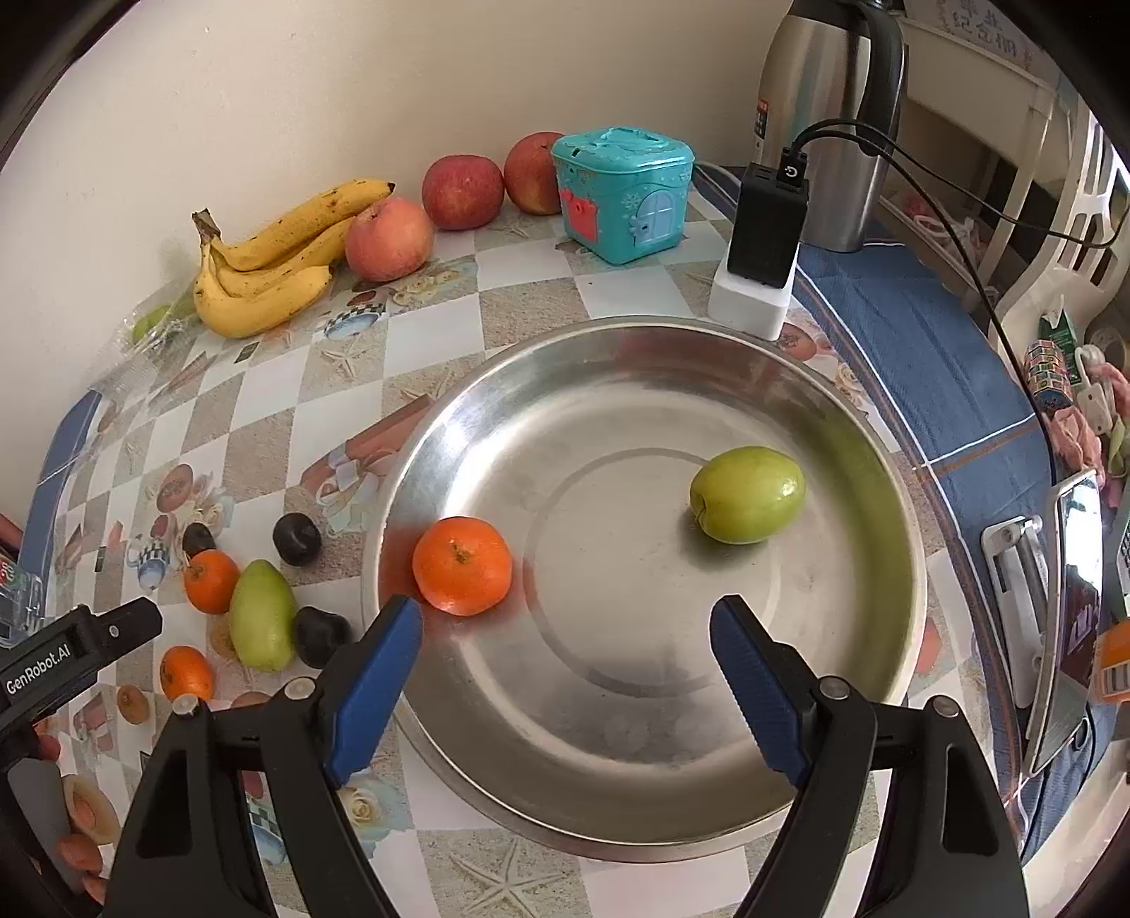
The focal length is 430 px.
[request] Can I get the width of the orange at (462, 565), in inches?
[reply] It's about 1.6 in across.
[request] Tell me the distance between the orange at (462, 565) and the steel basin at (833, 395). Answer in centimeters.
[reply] I'd say 18.2 cm.
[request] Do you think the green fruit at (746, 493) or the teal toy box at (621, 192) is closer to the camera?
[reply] The green fruit is closer.
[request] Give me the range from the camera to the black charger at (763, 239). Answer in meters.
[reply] That's 0.192 m.
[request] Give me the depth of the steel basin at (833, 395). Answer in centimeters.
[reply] Roughly 17.4 cm from the viewpoint.
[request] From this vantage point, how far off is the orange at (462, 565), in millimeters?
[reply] Estimated at 156 mm.
